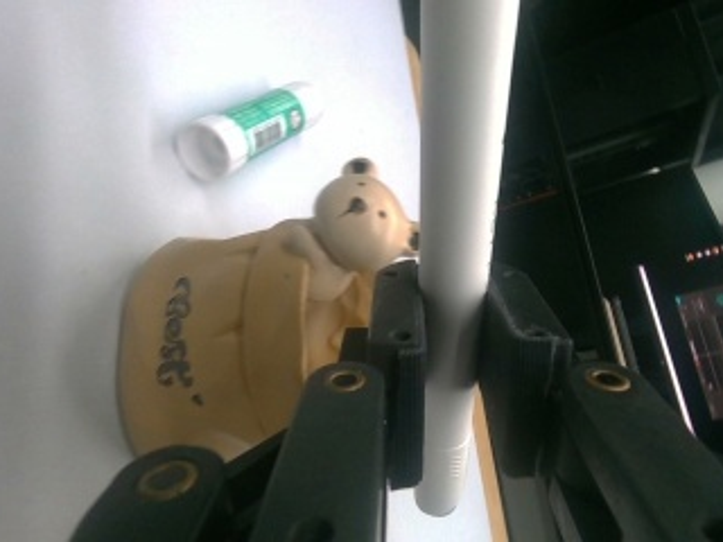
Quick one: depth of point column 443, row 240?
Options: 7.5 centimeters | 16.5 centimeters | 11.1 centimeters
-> 7.5 centimeters
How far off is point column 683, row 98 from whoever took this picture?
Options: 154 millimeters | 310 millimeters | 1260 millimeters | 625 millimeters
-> 1260 millimeters
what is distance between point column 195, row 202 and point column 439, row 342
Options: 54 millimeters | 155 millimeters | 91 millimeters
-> 155 millimeters
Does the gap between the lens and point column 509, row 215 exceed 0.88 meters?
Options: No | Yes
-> Yes
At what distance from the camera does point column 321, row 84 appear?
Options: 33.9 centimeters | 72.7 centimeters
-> 33.9 centimeters
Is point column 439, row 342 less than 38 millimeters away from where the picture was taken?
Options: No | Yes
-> No
